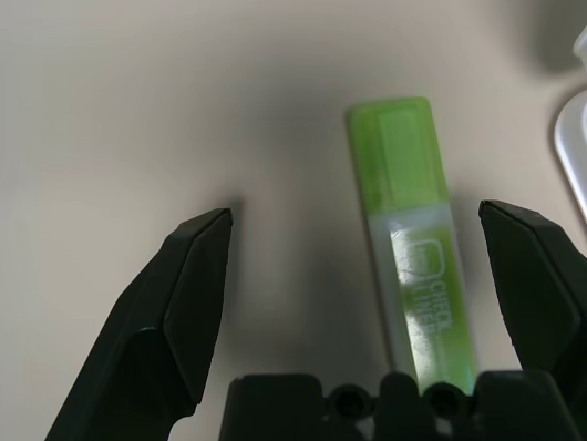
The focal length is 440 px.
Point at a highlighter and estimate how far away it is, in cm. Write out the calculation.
Pixel: (414, 258)
Edges: (371, 256), (456, 240)
Apparent size = √((456 - 371)² + (256 - 240)²) = 86 px
True size ≈ 2.7 cm
Distance from the camera = focal length · true size / apparent size = 440 · 2.7 / 86 = 13.8 cm
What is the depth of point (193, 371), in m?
0.088
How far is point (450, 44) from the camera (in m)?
0.143
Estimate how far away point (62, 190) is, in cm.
13.7
